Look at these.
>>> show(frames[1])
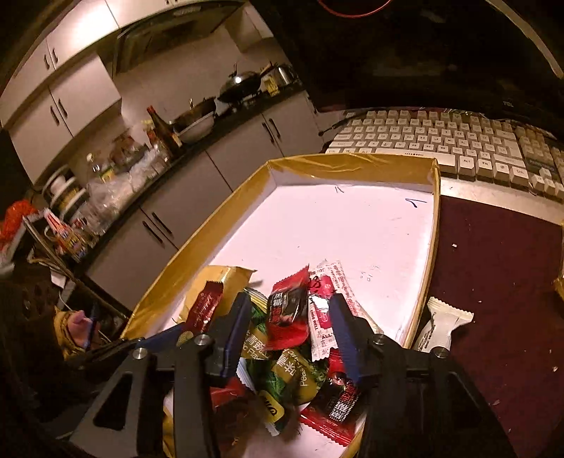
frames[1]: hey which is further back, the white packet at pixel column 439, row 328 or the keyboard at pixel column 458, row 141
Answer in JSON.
{"estimate": "keyboard"}
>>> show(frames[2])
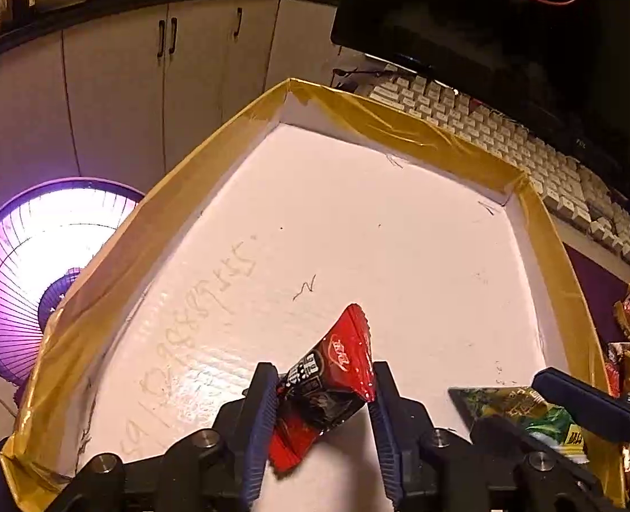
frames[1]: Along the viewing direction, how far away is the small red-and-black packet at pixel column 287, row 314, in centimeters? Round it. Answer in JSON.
{"estimate_cm": 13}
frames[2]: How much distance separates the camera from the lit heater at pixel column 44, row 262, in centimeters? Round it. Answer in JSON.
{"estimate_cm": 40}
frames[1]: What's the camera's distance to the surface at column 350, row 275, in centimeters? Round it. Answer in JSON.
{"estimate_cm": 17}
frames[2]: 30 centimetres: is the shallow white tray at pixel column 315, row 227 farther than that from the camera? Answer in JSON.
{"estimate": false}
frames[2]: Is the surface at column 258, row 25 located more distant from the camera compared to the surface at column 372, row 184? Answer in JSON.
{"estimate": true}
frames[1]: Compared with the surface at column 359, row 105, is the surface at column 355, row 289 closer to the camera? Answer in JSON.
{"estimate": true}
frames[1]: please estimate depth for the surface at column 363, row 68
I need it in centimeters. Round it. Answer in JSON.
{"estimate_cm": 25}
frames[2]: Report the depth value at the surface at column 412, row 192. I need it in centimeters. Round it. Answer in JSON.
{"estimate_cm": 26}
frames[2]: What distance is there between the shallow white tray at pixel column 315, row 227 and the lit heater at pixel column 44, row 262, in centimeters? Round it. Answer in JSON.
{"estimate_cm": 45}
